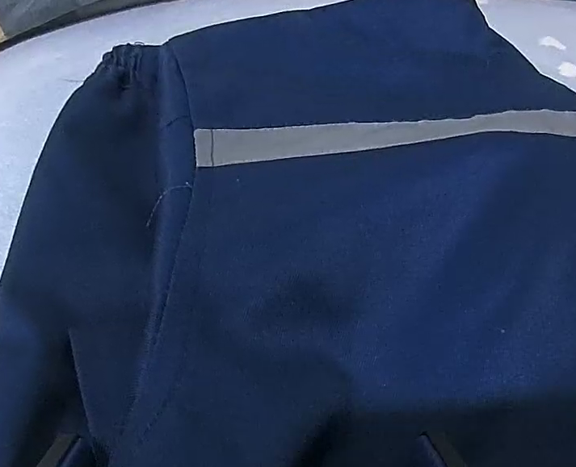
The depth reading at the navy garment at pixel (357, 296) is 5.3 inches.
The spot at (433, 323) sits 5.2 inches from the camera.
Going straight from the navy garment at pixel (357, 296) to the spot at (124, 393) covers 2.6 inches.
